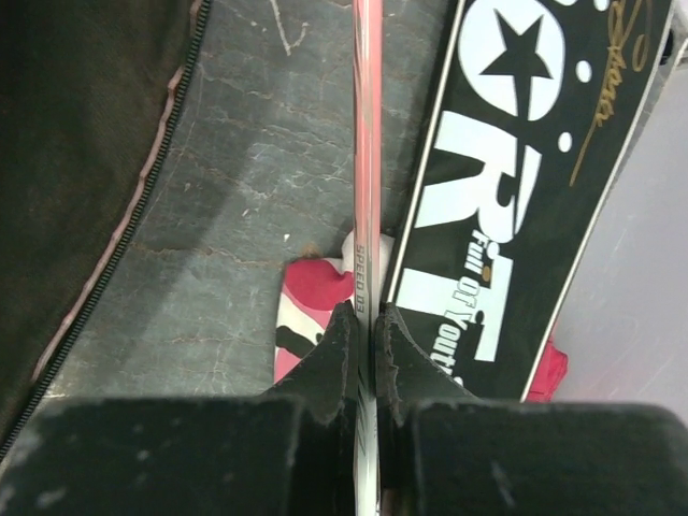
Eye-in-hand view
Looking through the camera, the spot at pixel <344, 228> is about 13.7 in away.
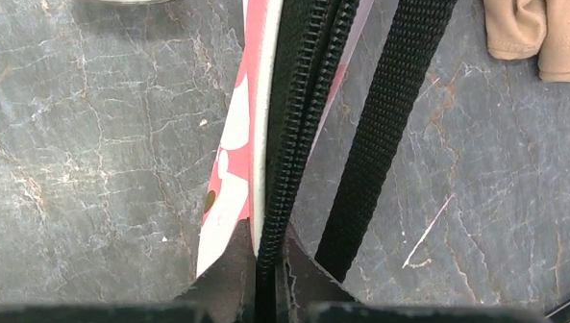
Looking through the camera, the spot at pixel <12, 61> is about 9.0 in away.
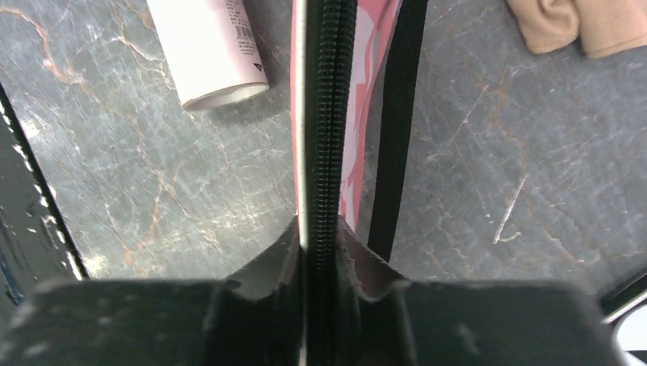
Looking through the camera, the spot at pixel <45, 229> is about 11.6 in away.
